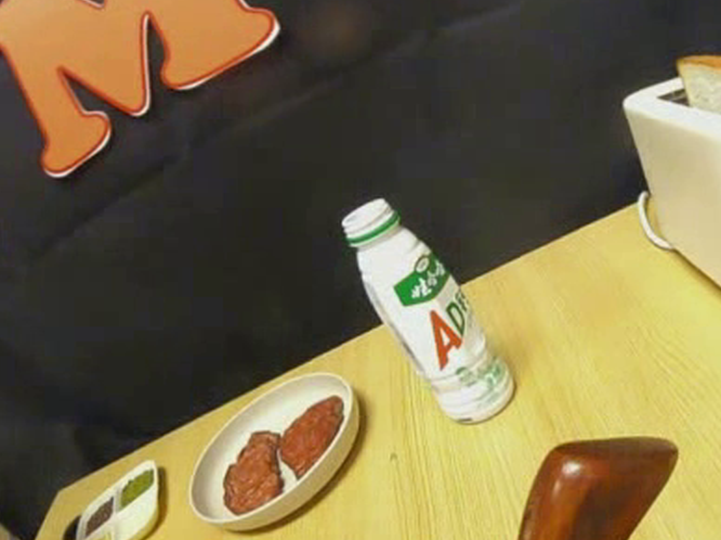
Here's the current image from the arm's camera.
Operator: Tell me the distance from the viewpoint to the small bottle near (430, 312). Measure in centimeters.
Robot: 39.3 centimetres.
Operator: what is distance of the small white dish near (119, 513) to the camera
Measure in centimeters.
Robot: 60.8 centimetres.
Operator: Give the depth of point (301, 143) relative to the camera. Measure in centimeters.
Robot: 68.7 centimetres.
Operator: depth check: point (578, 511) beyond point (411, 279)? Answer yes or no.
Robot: No.
